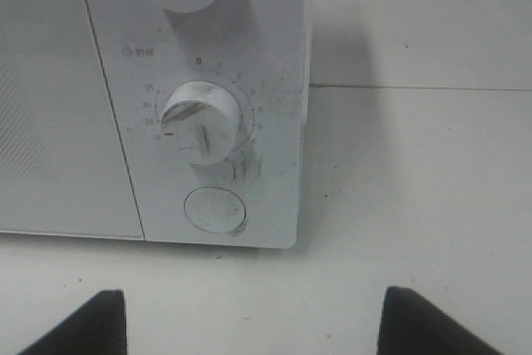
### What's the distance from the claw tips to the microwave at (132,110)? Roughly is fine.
15 cm

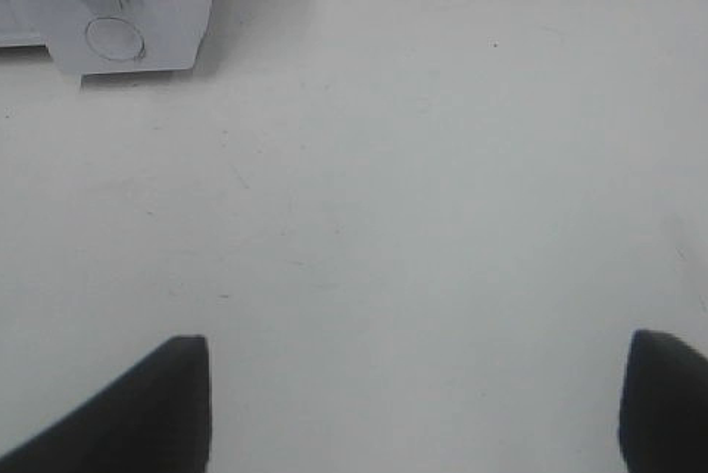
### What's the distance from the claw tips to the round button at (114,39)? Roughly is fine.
44 cm

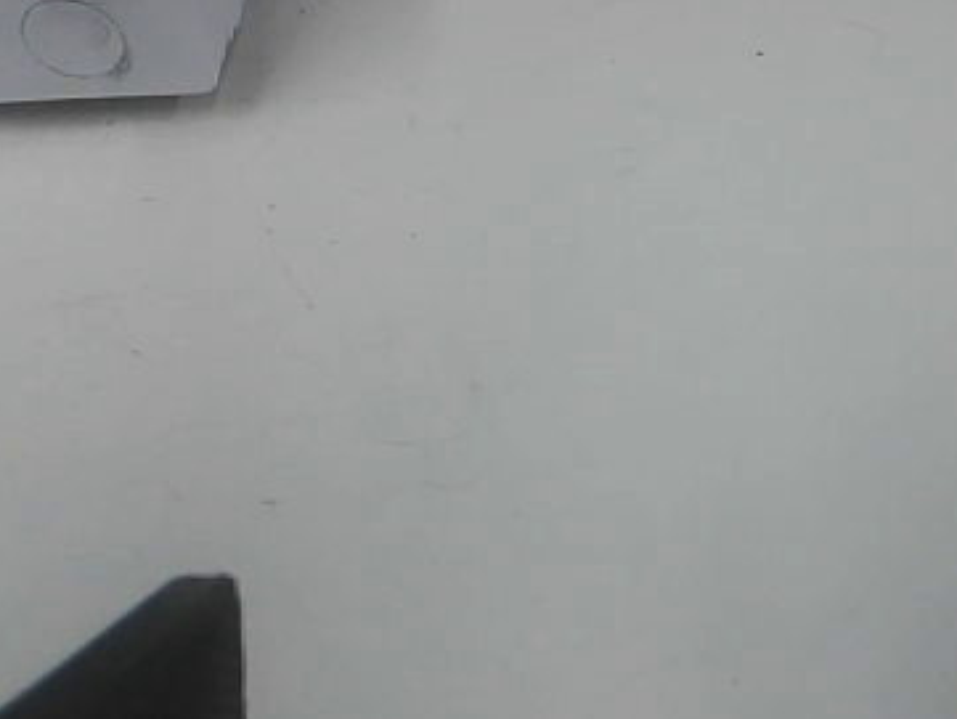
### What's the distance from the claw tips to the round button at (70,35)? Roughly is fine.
44 cm

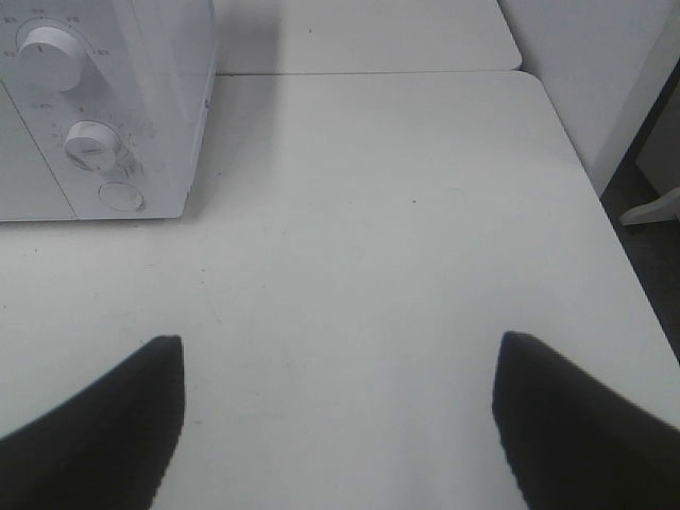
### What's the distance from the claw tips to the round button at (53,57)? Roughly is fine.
31 cm

